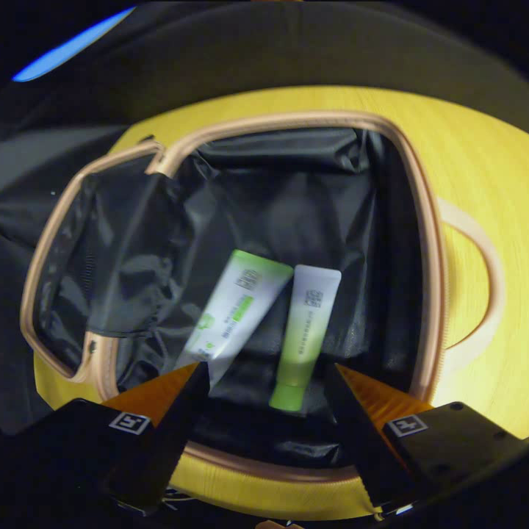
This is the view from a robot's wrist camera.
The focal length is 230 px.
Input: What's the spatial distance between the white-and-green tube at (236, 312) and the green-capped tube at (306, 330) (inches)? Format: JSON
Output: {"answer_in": 2.2}
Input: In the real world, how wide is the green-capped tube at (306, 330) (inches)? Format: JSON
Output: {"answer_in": 1.1}
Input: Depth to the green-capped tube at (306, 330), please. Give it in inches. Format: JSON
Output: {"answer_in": 6.2}
